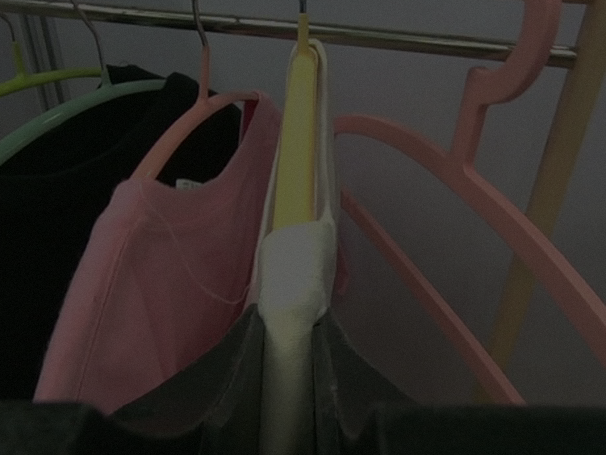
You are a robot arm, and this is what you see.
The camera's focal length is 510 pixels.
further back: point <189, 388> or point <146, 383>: point <146, 383>
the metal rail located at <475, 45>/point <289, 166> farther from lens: the metal rail located at <475, 45>
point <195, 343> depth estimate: 28 centimeters
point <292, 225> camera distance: 14 centimeters
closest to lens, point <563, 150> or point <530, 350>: point <563, 150>
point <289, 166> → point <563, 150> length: 17 centimeters
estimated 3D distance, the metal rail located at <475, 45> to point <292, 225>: 16 centimeters
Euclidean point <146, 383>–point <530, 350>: 43 centimeters
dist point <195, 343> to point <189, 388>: 21 centimeters
